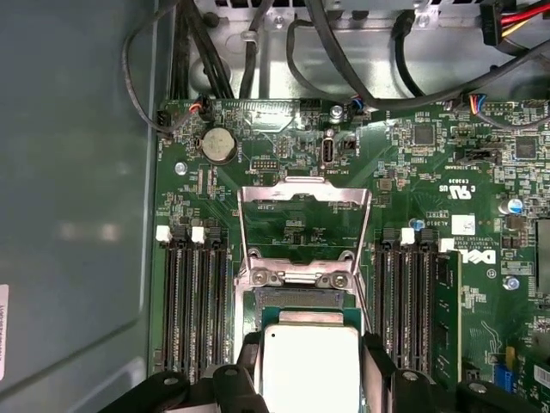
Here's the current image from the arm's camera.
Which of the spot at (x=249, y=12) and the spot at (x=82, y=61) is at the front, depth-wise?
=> the spot at (x=82, y=61)
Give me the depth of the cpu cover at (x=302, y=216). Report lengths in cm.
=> roughly 20.3 cm
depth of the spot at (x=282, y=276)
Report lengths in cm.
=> roughly 19.5 cm
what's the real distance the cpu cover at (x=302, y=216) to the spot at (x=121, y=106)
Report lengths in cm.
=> roughly 11.5 cm
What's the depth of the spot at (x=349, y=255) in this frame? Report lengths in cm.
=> roughly 19.9 cm
